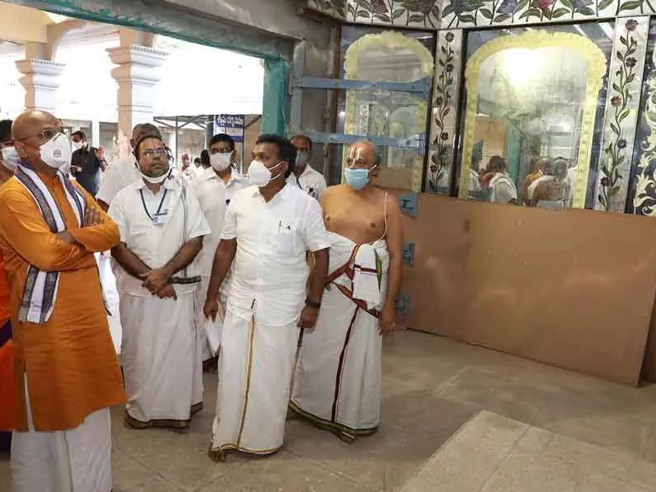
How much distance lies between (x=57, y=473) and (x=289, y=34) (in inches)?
153

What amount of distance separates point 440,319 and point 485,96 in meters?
2.14

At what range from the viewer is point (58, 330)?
88.6 inches

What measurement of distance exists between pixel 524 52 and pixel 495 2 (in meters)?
0.52

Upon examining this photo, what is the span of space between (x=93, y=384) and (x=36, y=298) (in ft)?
1.49

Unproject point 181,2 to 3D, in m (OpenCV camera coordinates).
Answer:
(-1.03, -1.71, 3.93)

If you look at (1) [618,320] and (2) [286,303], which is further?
(1) [618,320]

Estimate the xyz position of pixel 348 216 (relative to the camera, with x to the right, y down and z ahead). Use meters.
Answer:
(0.12, -0.18, 3.39)

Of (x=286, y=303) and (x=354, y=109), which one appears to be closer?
(x=286, y=303)

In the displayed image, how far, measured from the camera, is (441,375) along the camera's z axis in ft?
14.8

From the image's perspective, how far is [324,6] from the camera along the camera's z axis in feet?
16.8

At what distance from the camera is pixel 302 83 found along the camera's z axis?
16.6 ft

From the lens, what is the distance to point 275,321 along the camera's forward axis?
2914mm

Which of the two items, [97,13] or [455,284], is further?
[455,284]

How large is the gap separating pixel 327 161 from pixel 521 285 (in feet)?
7.14

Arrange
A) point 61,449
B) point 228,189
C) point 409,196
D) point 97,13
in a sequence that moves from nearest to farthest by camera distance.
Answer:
1. point 61,449
2. point 97,13
3. point 228,189
4. point 409,196

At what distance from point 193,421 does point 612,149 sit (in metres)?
3.94

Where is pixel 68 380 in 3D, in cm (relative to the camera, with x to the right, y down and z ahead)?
(-106, 55, 228)

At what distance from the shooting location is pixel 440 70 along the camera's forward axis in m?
5.51

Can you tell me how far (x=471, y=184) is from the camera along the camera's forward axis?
5529 millimetres

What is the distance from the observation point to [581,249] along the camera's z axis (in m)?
4.75

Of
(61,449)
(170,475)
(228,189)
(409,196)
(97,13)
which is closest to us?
(61,449)

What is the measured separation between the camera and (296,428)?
11.5 feet
